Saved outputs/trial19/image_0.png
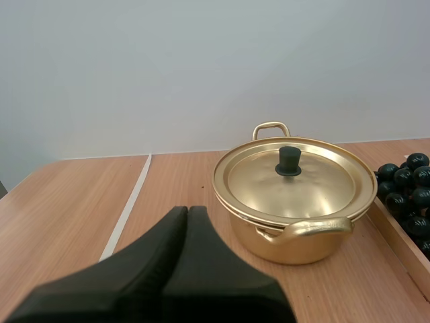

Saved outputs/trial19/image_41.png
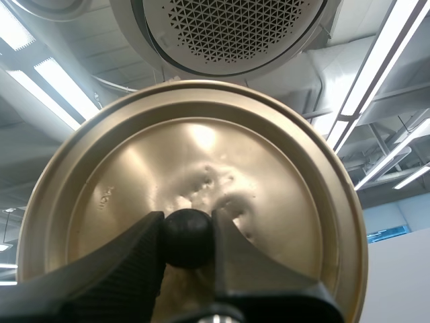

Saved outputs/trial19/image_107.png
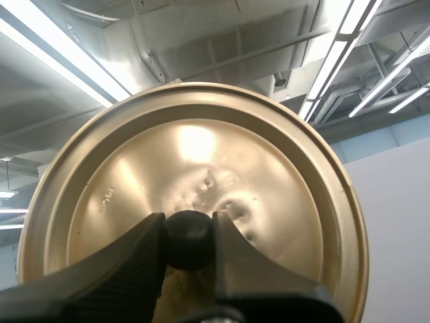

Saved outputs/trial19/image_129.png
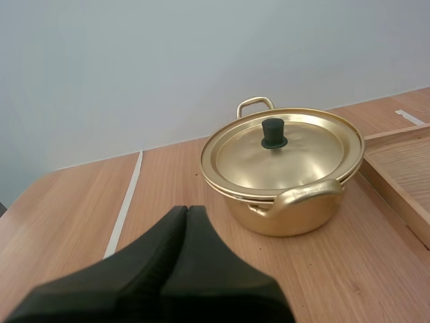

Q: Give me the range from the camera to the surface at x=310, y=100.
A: 48.0 centimeters
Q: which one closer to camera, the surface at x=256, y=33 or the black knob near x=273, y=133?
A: the black knob near x=273, y=133
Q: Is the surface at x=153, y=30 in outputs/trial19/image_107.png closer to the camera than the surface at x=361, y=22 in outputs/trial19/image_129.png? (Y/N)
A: N
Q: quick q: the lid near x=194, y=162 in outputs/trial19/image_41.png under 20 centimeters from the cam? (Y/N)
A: Y
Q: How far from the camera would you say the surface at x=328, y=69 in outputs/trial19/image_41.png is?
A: 210.9 centimeters
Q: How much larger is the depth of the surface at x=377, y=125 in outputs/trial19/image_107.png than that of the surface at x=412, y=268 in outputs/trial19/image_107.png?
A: 526.9 centimeters
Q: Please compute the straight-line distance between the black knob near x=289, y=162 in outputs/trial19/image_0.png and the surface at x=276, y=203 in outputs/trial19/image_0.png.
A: 4.9 centimeters
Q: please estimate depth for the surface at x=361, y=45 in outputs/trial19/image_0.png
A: 41.2 centimeters
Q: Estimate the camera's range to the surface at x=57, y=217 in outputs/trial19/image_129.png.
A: 38.8 centimeters
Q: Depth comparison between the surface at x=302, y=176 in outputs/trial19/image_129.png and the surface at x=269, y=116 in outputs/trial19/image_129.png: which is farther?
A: the surface at x=269, y=116 in outputs/trial19/image_129.png
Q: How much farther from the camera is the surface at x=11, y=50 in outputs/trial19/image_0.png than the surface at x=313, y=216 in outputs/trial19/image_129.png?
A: 17.9 centimeters
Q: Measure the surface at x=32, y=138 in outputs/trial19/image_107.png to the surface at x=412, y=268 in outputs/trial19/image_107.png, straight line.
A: 329.6 centimeters
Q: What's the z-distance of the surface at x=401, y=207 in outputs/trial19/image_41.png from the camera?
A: 560.3 centimeters
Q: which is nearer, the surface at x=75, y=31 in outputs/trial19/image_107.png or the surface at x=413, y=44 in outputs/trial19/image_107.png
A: the surface at x=75, y=31 in outputs/trial19/image_107.png
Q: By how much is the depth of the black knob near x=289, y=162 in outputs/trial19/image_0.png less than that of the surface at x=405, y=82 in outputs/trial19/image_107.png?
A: 473.0 centimeters
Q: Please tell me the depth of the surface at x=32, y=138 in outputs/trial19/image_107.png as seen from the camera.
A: 275.1 centimeters
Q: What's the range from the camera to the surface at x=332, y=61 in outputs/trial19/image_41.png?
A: 214.7 centimeters
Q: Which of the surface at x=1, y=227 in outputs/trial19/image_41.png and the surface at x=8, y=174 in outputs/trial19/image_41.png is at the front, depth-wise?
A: the surface at x=8, y=174 in outputs/trial19/image_41.png
